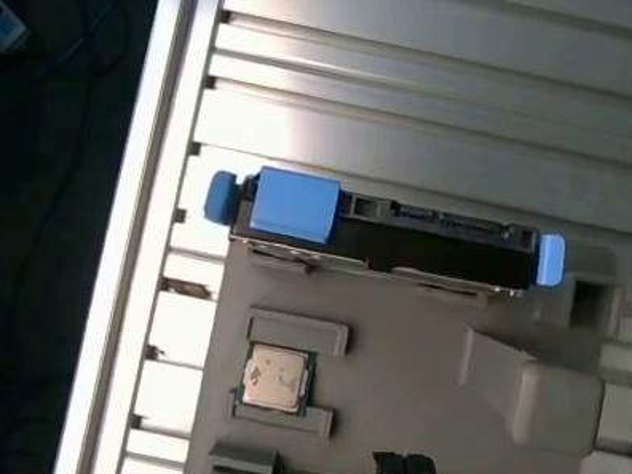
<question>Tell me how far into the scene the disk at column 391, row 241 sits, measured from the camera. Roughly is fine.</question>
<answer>8 inches.</answer>
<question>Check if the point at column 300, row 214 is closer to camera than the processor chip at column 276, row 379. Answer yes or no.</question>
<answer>Yes</answer>
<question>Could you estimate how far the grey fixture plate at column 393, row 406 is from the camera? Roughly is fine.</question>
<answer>It's 14 inches away.</answer>
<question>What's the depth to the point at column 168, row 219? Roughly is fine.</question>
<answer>14 inches from the camera.</answer>
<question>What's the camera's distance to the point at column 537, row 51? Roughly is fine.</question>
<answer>Its depth is about 14 inches.</answer>
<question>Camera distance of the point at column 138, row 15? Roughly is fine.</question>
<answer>Its depth is about 48 inches.</answer>
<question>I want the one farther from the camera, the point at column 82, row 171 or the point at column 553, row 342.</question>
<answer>The point at column 82, row 171.</answer>
